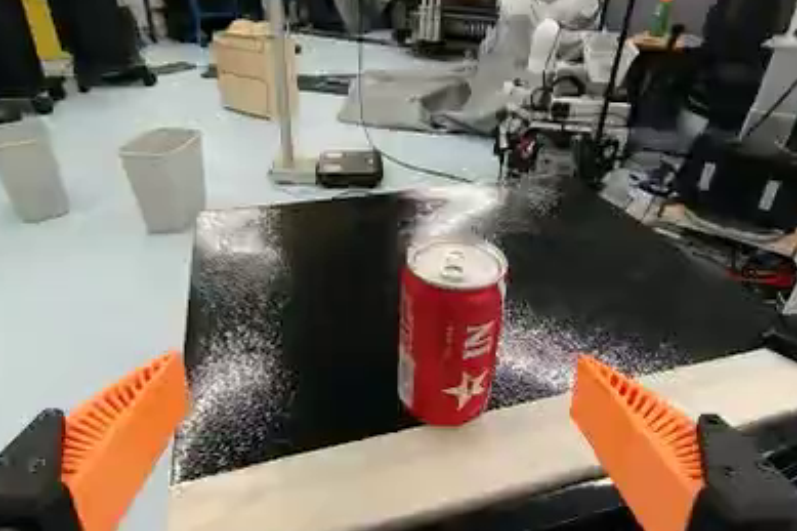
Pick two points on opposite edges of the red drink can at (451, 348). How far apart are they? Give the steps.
Actual size ≈ 11.2 cm
Endpoints: (449, 425), (454, 239)
Apparent size = sqrt((454 - 449)^2 + (425 - 239)^2) = 186 px
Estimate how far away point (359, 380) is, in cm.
34.1
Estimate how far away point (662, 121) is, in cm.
292.3
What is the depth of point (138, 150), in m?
2.066
